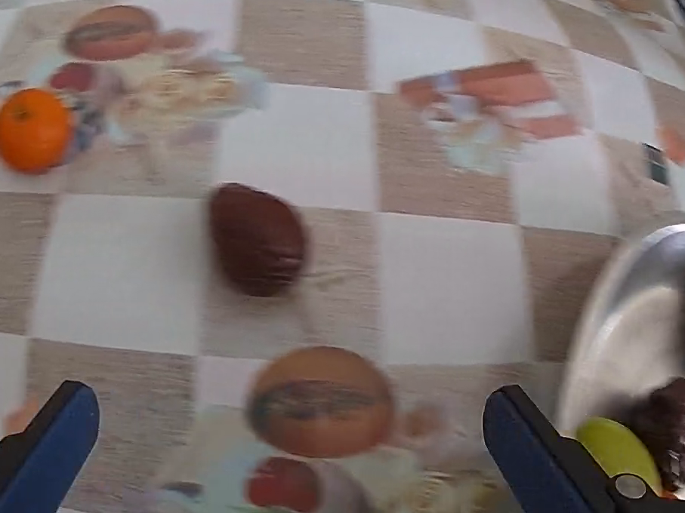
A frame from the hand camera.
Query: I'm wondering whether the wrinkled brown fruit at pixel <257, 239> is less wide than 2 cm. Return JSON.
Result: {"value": false}
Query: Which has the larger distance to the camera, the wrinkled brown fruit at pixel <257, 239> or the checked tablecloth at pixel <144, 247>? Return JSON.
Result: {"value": "checked tablecloth"}
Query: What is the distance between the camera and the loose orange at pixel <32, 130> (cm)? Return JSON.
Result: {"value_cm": 16.1}
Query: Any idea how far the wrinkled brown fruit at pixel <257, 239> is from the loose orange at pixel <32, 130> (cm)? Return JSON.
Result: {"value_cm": 10.3}
